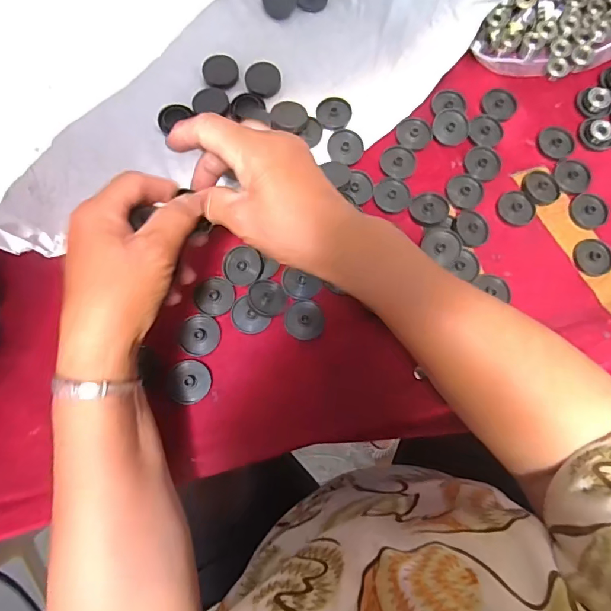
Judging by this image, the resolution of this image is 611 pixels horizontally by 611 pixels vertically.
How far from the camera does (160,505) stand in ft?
0.854

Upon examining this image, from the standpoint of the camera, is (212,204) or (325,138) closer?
(212,204)

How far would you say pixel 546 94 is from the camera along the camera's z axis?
432 mm

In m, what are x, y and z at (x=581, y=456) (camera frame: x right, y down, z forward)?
(0.151, 0.082, 0.236)

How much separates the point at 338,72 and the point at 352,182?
0.410 feet

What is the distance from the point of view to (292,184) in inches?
9.87

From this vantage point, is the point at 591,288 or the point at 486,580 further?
the point at 591,288

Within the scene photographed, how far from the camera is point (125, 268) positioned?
0.238 m

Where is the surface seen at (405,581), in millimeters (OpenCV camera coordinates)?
(52, 144, 222)

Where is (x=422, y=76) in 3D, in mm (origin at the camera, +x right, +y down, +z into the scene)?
(106, -207, 401)

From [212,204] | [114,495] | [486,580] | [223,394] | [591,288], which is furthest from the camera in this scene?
[591,288]

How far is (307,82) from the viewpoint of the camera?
422mm

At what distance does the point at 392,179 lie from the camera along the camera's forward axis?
38.6 centimetres

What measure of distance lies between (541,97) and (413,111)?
134 mm

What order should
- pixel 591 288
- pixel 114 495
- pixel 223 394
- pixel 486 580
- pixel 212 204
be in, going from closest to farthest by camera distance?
pixel 486 580 → pixel 114 495 → pixel 212 204 → pixel 223 394 → pixel 591 288

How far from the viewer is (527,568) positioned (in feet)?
0.698

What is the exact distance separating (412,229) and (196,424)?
24.0cm

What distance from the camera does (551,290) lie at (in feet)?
1.216

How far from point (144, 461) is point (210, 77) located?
0.343 meters

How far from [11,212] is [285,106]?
23.6 cm

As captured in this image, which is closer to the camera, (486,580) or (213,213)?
(486,580)

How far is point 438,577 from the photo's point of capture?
21.8cm
